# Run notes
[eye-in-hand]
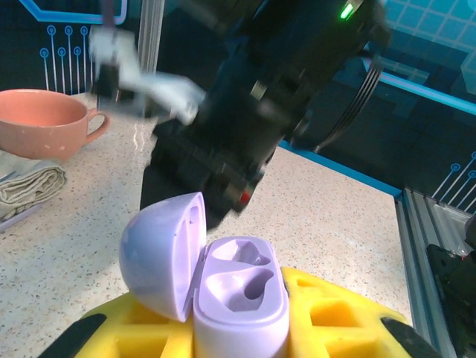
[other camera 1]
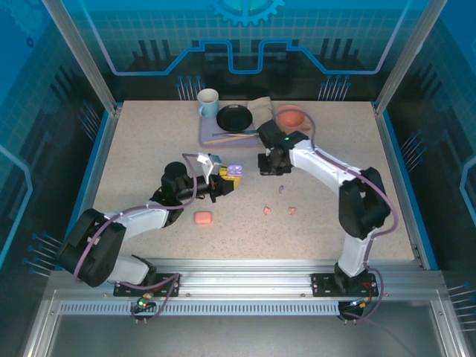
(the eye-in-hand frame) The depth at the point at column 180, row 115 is 7 inches.
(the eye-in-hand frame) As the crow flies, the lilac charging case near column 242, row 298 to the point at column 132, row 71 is 6 inches.
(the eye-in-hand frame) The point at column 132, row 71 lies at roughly 7 inches from the camera.
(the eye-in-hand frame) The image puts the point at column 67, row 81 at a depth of 24 inches.
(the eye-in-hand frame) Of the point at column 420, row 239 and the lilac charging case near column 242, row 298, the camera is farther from the point at column 420, row 239.
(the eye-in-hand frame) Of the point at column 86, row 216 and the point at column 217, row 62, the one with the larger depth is the point at column 217, row 62.
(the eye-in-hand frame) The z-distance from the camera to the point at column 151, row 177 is 7 inches.
